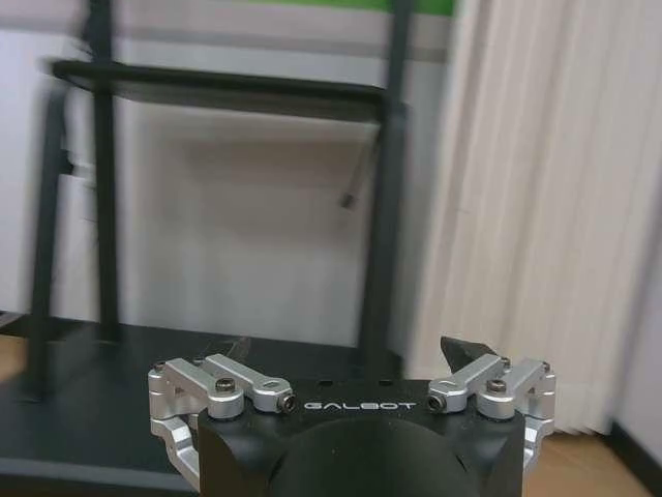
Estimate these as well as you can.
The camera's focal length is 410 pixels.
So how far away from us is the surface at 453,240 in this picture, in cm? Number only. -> 71.0
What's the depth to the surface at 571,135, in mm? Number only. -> 656
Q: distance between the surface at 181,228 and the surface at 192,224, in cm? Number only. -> 2.9
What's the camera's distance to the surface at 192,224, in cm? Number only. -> 89.1
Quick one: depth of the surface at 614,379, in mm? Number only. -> 746
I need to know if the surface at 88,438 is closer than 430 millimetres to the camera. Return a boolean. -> false
